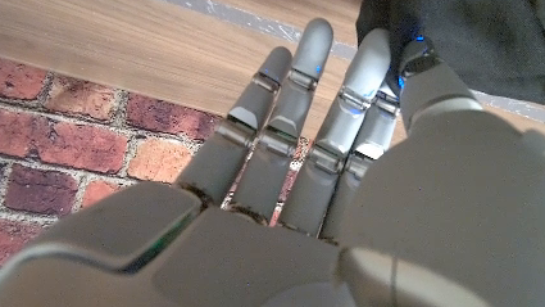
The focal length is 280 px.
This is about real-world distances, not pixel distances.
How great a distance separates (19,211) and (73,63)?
0.209m

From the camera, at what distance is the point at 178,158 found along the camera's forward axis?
1.540 ft

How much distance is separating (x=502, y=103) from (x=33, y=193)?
1.909 ft

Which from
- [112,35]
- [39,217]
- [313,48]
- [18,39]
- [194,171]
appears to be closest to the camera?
[194,171]

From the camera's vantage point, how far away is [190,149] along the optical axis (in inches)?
18.59

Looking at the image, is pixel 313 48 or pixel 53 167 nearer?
pixel 313 48

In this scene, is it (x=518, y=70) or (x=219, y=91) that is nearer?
(x=518, y=70)

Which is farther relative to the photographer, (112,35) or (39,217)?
(39,217)

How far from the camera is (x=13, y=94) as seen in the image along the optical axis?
0.460 meters

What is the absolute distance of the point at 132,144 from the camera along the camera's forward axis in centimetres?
46.6

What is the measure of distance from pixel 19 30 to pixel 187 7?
0.731ft

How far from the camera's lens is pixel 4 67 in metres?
0.464

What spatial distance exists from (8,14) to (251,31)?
24.2 centimetres

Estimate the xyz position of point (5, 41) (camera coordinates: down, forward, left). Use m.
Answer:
(-0.115, 0.376, 0.294)

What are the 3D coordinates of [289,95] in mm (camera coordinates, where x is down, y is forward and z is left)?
(-22, 120, -8)

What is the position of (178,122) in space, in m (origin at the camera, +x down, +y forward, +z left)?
(-0.044, 0.476, 0.141)

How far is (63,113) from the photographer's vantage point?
46.1cm

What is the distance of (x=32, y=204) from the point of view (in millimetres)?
449

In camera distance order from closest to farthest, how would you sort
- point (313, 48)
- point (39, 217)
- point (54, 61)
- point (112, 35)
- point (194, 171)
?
point (194, 171) < point (313, 48) < point (112, 35) < point (54, 61) < point (39, 217)

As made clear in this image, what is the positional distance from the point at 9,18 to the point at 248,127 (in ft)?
1.087

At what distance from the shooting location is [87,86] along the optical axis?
0.469 m

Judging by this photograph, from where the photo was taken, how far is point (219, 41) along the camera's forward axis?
259mm

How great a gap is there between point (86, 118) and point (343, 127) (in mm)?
459
